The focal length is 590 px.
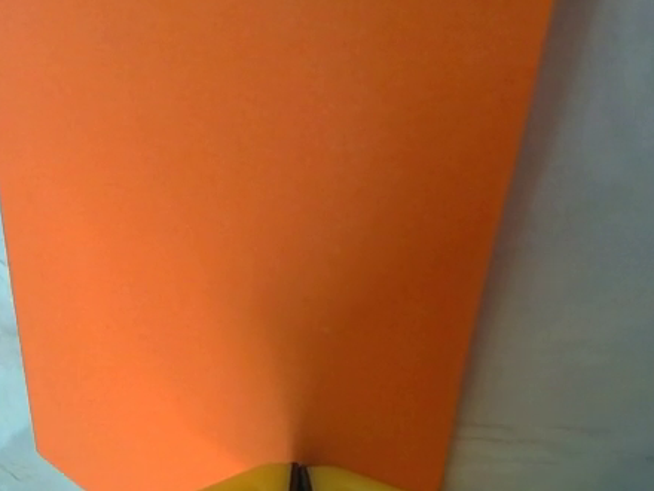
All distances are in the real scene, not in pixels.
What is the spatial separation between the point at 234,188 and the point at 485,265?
0.034 m

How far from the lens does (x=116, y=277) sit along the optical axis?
3.96 inches

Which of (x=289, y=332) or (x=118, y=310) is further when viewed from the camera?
(x=118, y=310)

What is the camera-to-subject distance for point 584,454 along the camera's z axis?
0.211ft

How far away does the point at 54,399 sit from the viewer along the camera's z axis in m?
0.131

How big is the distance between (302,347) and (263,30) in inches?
1.62

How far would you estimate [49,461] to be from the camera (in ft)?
0.473

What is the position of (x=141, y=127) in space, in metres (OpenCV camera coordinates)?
(-0.027, -0.017, 0.085)

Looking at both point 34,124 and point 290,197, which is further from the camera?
point 34,124

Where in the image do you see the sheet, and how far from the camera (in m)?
(259, 198), 0.077 m

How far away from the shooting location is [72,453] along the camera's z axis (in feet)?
0.442

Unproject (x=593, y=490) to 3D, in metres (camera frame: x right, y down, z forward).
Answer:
(0.030, 0.027, 0.065)

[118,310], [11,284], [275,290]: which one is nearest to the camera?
[275,290]

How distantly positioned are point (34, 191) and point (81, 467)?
0.229 ft

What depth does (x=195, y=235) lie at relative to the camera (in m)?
0.086

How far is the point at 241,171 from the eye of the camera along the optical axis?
7.7cm

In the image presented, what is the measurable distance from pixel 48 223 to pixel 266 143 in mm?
57

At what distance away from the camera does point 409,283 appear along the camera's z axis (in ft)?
0.225
